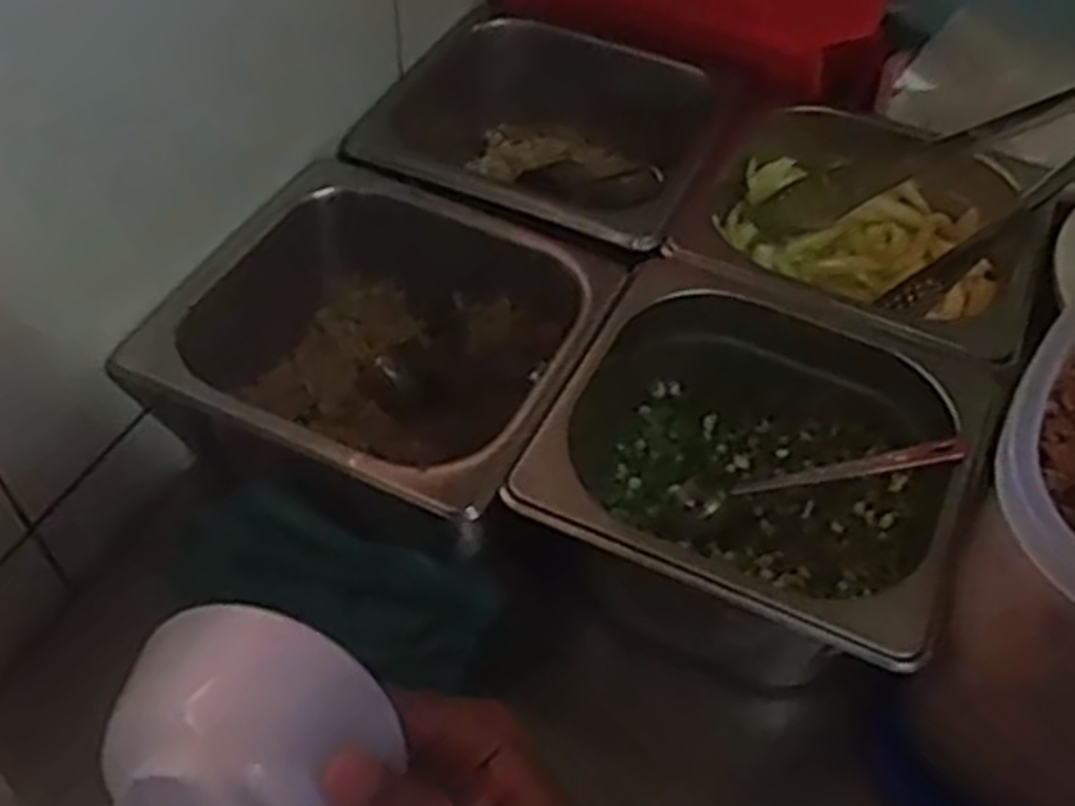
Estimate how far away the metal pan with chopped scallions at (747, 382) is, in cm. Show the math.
Edge pixels: (514, 464), (936, 607)
True span ~ 19.7 cm
Apparent span = sqrt((936 - 514)**2 + (607 - 464)**2) = 446 px
Focal length ~ 1090 px
Depth = focal length * true span / apparent span = 1090 * 19.7 / 446 = 48.1 cm
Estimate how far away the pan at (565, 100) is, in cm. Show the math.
Edge pixels: (340, 152), (744, 90)
True span ~ 22.8 cm
Apparent span = sqrt((744 - 340)**2 + (152 - 90)**2) = 409 px
Depth = focal length * true span / apparent span = 1090 * 22.8 / 409 = 60.8 cm
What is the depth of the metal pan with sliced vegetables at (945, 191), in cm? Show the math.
Edge pixels: (693, 193), (1035, 292)
True span ~ 18.7 cm
Apparent span = sqrt((1035 - 693)**2 + (292 - 193)**2) = 356 px
Depth = focal length * true span / apparent span = 1090 * 18.7 / 356 = 57.3 cm
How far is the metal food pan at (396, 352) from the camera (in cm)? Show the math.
Edge pixels: (106, 365), (626, 265)
True span ~ 24.7 cm
Apparent span = sqrt((626 - 106)**2 + (365 - 265)**2) = 530 px
Depth = focal length * true span / apparent span = 1090 * 24.7 / 530 = 50.8 cm
